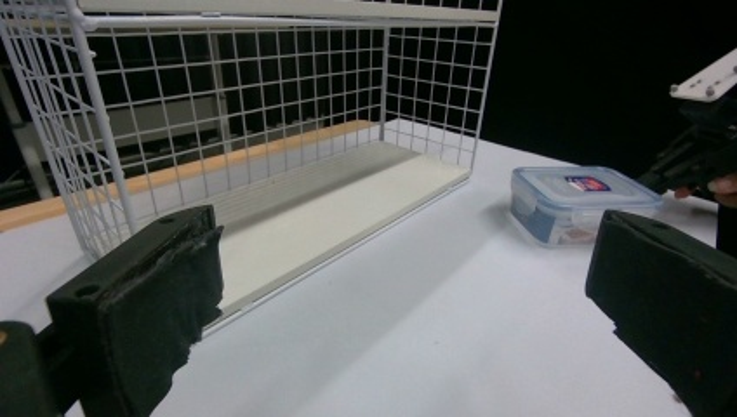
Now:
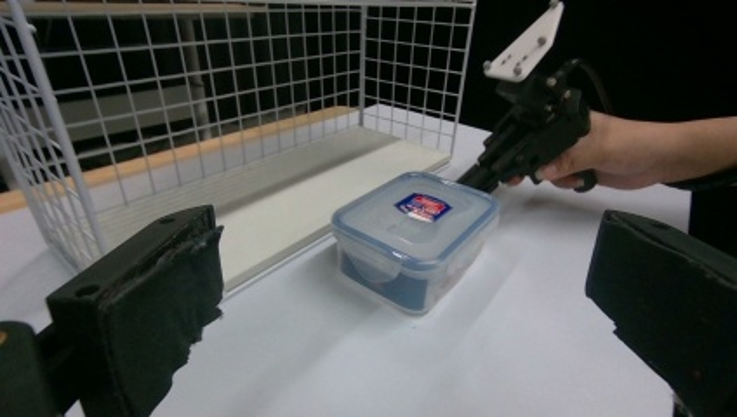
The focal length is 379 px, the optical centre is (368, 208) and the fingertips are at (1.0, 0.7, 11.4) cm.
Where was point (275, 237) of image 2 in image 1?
[298, 249]
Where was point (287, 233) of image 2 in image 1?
[310, 246]
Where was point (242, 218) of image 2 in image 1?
[265, 230]
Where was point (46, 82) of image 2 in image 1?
[100, 98]
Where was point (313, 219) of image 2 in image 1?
[335, 233]
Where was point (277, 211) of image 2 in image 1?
[300, 223]
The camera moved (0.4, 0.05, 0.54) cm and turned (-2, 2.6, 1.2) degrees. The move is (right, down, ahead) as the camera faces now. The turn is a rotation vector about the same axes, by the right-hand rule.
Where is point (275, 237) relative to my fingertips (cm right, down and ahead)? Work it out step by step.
In image 1: (298, 249)
Lens distortion: small
Without the rotation = (298, 249) rotated by (2, -2.6, -1.2) degrees = (281, 238)
Parallax in x = 281 − 275 = 6 px, too small to triangulate
Depth by eye ≈ 31.3 cm
Right of the camera = (x − centre x) × depth ÷ focal length = (275 − 368) × 31.3 ÷ 379 = -7.7 cm
Down from the camera = (y − centre y) × depth ÷ focal length = (237 − 208) × 31.3 ÷ 379 = 2.4 cm
From the fingertips = (right, down, depth) − fingertips = (-7.7, 2.4, 31.3) − (1.0, 0.7, 11.4) = (-8.7, 1.7, 19.9) cm
Between the fingers? no
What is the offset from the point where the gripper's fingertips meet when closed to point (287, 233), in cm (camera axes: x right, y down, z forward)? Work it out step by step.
In image 1: (310, 246)
Lens distortion: small
Without the rotation = (310, 246) rotated by (2, -2.6, -1.2) degrees = (293, 234)
Parallax in x = 293 − 287 = 6 px, too small to triangulate
Depth by eye ≈ 31.9 cm
Right of the camera = (x − centre x) × depth ÷ focal length = (287 − 368) × 31.9 ÷ 379 = -6.8 cm
Down from the camera = (y − centre y) × depth ÷ focal length = (233 − 208) × 31.9 ÷ 379 = 2.1 cm
From the fingertips = (right, down, depth) − fingertips = (-6.8, 2.1, 31.9) − (1.0, 0.7, 11.4) = (-7.8, 1.4, 20.5) cm
Between the fingers? no
